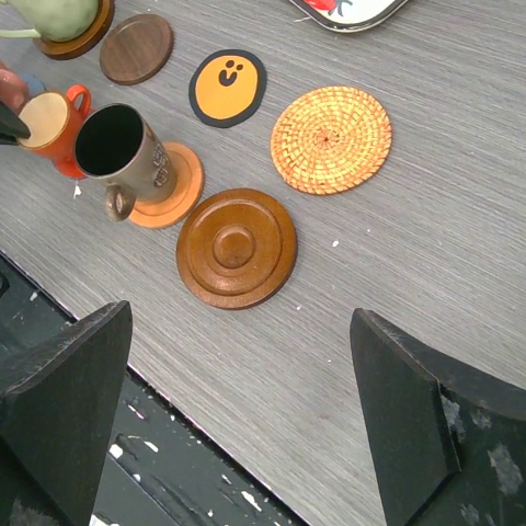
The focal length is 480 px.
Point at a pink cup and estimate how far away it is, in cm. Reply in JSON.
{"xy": [9, 87], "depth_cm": 48.2}
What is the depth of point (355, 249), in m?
0.392
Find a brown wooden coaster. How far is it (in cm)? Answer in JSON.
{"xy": [238, 238], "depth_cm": 41.8}
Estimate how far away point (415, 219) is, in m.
0.383
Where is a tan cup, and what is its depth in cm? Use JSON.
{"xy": [135, 178], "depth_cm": 38.6}
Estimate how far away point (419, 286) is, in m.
0.369
